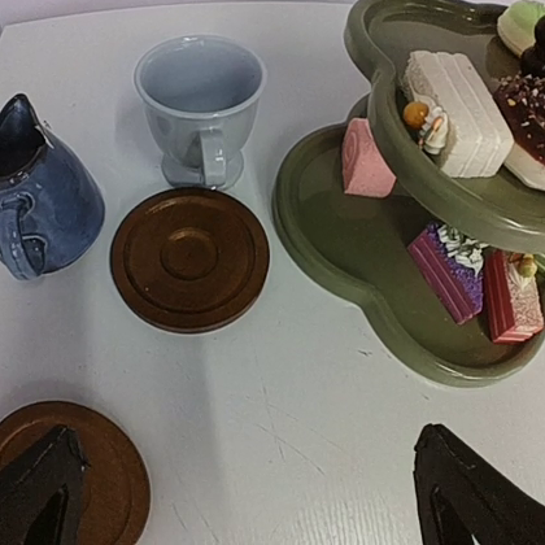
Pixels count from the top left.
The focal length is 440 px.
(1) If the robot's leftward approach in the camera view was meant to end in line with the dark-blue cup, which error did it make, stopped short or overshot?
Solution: stopped short
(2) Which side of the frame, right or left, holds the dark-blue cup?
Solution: left
